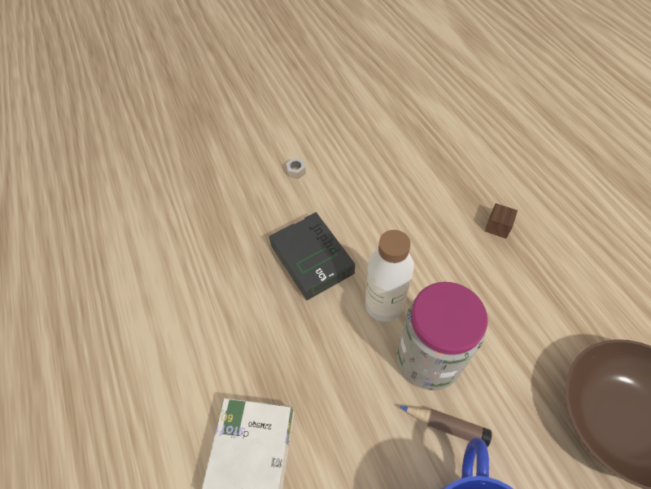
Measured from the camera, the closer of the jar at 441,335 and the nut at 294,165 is the jar.
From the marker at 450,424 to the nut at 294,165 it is 15.8 in.
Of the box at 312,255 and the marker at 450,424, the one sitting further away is the box.
